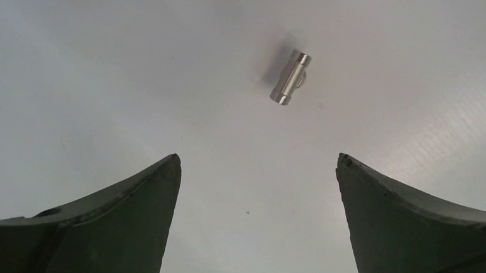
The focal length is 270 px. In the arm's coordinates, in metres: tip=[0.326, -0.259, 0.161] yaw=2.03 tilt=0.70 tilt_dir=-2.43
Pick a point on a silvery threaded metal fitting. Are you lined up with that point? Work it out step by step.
Silvery threaded metal fitting: at (292, 75)
Where the gripper would land, going straight down: (288, 115)
Error right in the picture ≈ 0.007 m
Error up in the picture ≈ 0.043 m
Picture right, in the arm's axes = (cos(yaw), sin(yaw)) = (cos(2.03), sin(2.03)) = (-0.443, 0.896)
Picture up, in the arm's axes = (-sin(yaw), cos(yaw)) = (-0.896, -0.443)
Move = error right * picture right + error up * picture up = 0.007 * (-0.443, 0.896) + 0.043 * (-0.896, -0.443) = (-0.042, -0.013) m
Goal = tip + move = (0.326, -0.259) + (-0.042, -0.013) = (0.284, -0.272) m
Distance to move = sqrt((-0.042)^2 + (-0.013)^2) = 0.044 m
Lined up (within 0.02 m)? 0.044 >= 0.02, so no
